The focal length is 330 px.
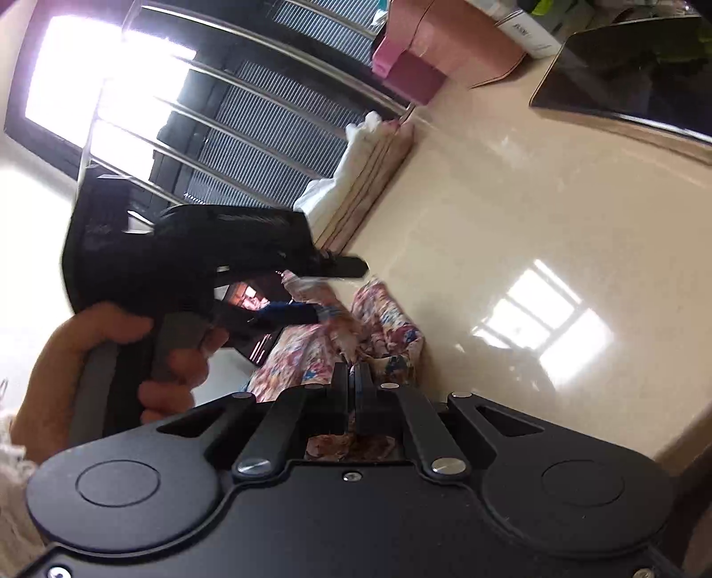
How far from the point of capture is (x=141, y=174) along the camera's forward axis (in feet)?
2.79

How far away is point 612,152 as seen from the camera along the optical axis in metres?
0.10

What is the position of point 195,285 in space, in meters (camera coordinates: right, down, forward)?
(-0.077, -0.001, 0.152)

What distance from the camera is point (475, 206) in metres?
0.20

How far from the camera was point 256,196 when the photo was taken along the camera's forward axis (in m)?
0.86

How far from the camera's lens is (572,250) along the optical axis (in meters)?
0.11

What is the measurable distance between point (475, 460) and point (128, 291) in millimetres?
158

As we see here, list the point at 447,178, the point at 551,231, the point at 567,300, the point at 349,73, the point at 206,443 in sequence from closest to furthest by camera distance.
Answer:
the point at 206,443 → the point at 567,300 → the point at 551,231 → the point at 447,178 → the point at 349,73

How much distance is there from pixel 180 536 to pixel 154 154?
1.05 meters

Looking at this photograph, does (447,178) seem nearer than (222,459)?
No

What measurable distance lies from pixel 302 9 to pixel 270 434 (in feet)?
3.10

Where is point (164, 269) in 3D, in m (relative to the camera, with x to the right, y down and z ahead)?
(-0.088, -0.009, 0.139)

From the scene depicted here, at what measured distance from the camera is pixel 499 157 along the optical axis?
0.20m

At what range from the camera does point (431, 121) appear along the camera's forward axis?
453 millimetres

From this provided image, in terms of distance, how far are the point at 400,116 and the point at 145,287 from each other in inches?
30.01

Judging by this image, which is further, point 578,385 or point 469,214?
point 469,214

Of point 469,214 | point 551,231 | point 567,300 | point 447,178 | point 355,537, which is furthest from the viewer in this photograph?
point 447,178

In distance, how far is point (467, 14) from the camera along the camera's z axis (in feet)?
0.63

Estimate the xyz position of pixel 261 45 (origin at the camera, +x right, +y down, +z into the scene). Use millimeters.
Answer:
(-227, -621, 652)

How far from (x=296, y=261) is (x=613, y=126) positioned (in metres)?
0.17

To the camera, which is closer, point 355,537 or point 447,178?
point 355,537

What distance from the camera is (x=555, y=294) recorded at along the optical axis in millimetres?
107

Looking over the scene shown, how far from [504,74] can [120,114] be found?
107.0 cm
